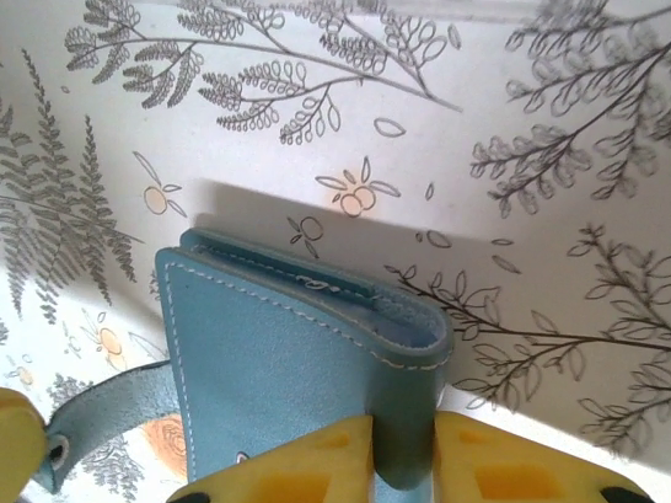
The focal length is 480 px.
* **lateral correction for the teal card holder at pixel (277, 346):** left
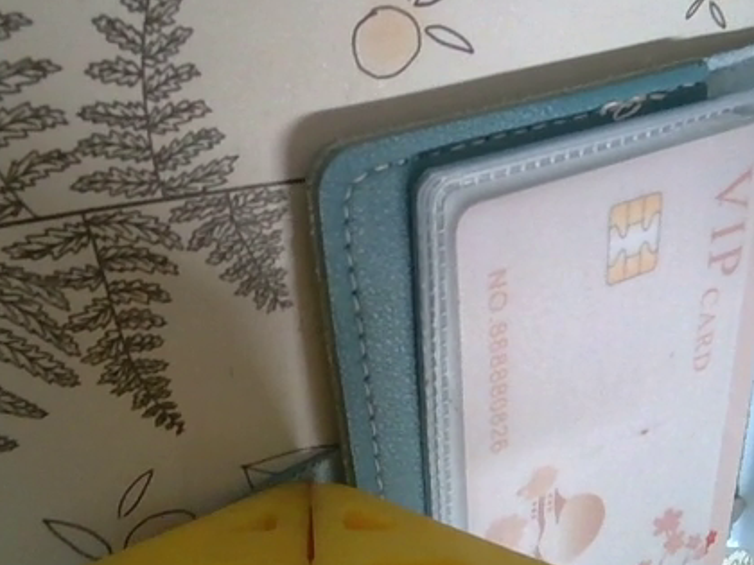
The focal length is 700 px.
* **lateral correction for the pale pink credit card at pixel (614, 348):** right
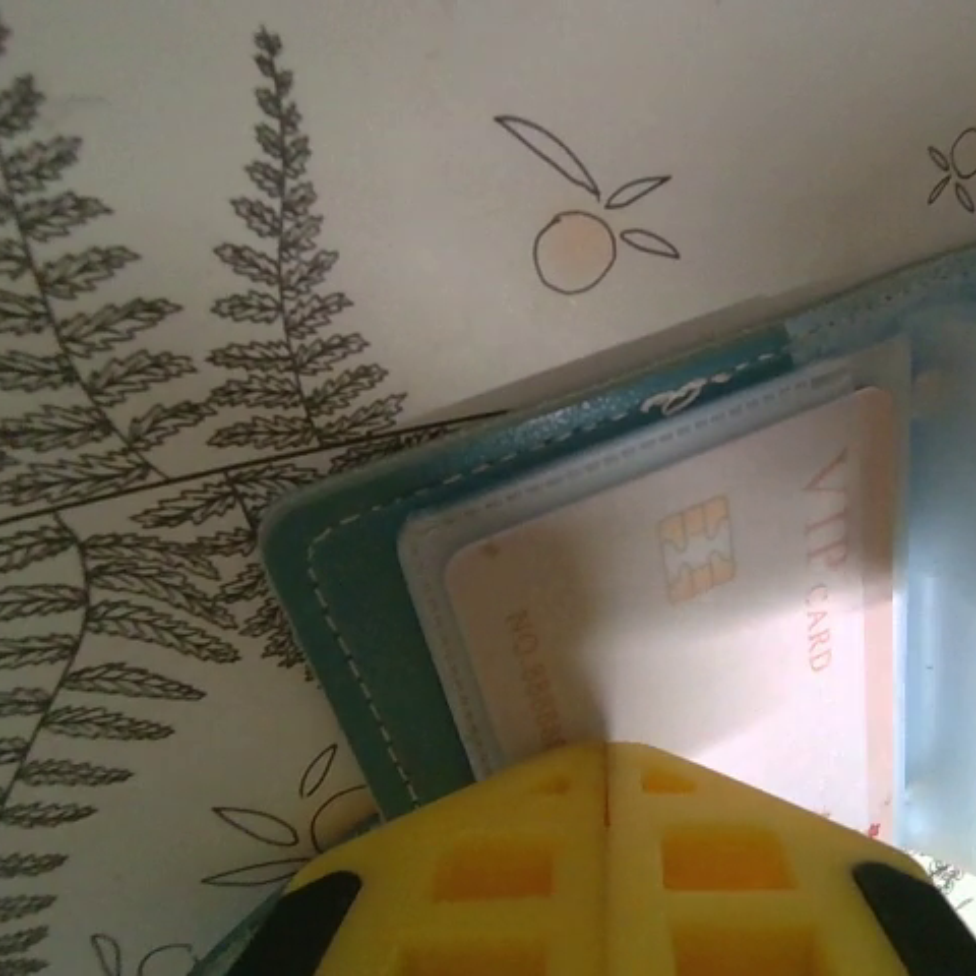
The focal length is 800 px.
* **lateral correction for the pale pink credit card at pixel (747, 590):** right
